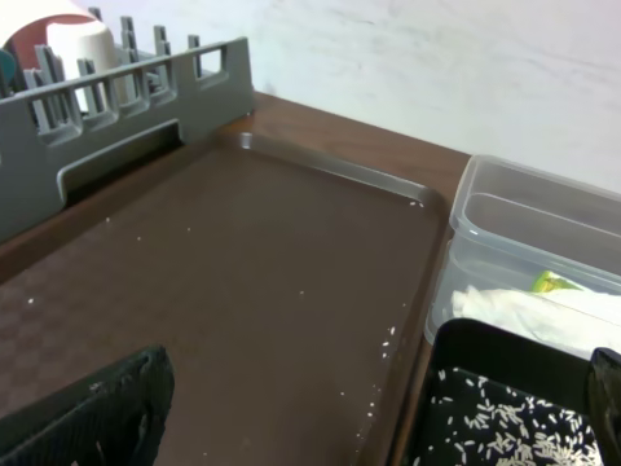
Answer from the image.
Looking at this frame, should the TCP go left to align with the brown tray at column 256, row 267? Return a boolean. true
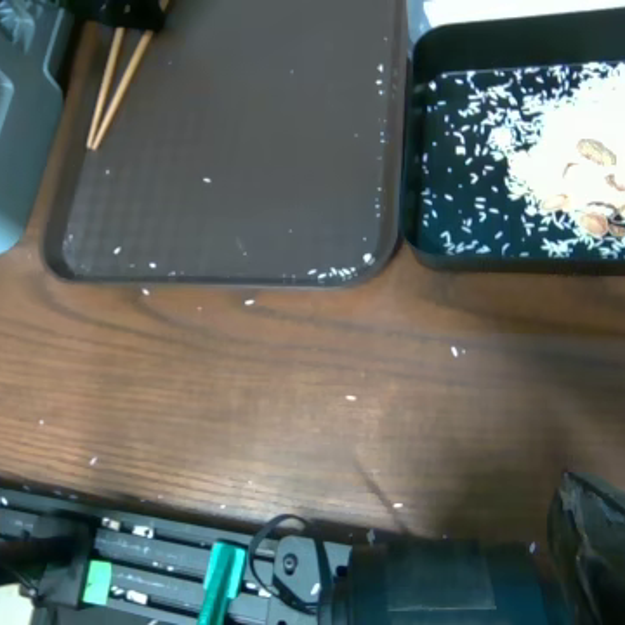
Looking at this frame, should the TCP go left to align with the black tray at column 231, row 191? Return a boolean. true
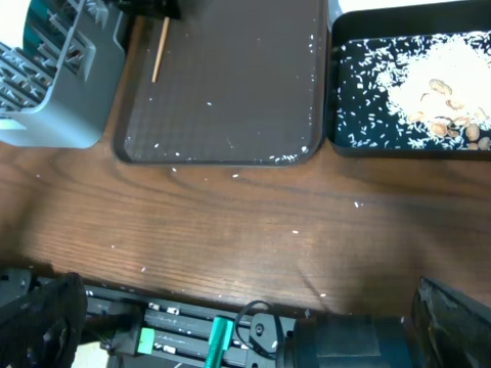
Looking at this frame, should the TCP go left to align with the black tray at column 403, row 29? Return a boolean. false
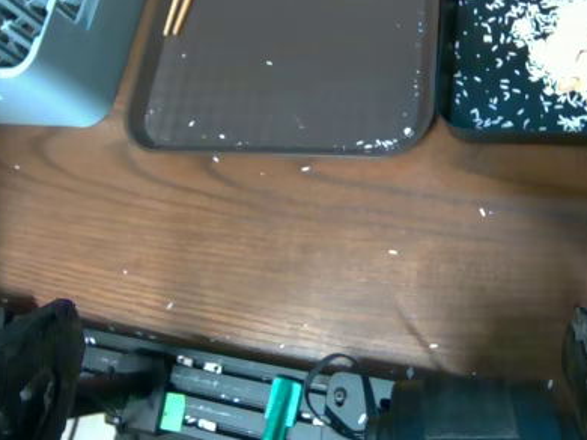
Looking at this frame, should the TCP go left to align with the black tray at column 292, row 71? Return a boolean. true
